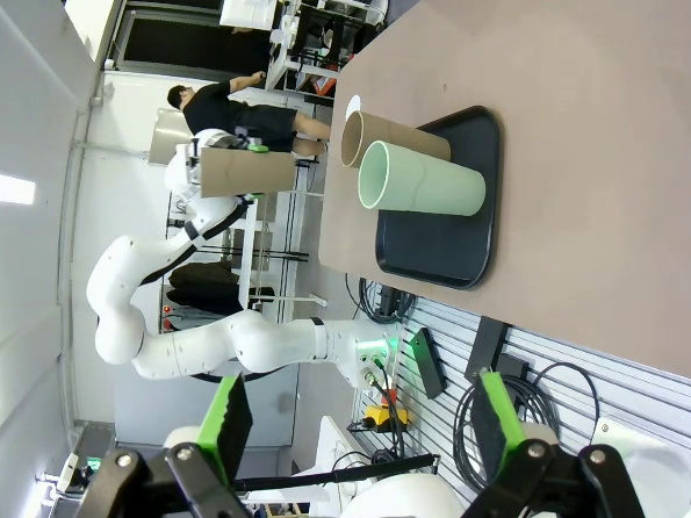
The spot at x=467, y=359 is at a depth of 781 mm.
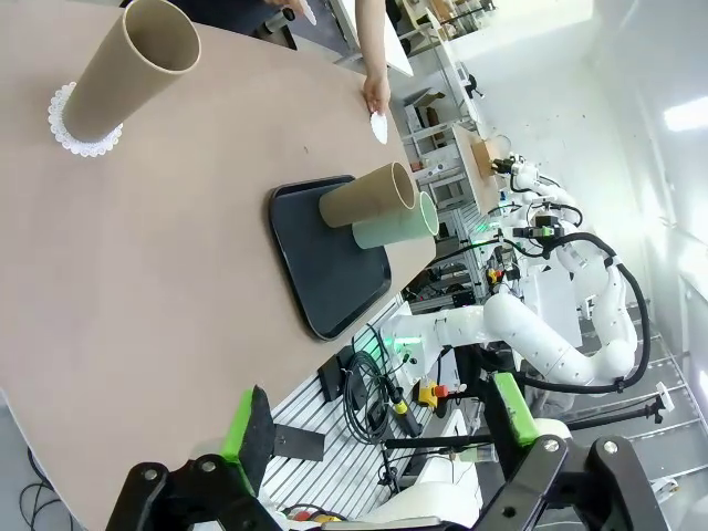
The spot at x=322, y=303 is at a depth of 667 mm.
